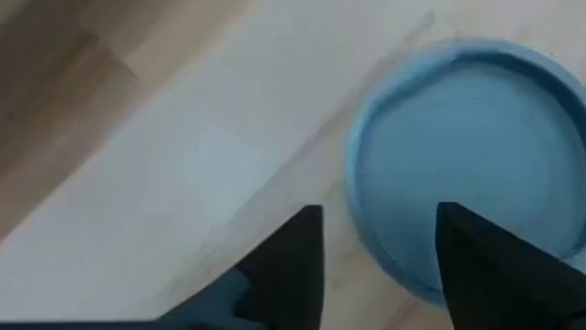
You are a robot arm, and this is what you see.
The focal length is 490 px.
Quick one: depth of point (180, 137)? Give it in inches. 5.9 in
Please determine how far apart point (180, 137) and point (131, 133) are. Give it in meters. 0.015 m
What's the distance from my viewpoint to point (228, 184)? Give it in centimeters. 14.8 cm
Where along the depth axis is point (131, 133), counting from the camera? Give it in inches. 6.0 in
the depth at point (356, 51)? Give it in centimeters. 15.0 cm
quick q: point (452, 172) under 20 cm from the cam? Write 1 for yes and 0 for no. 1
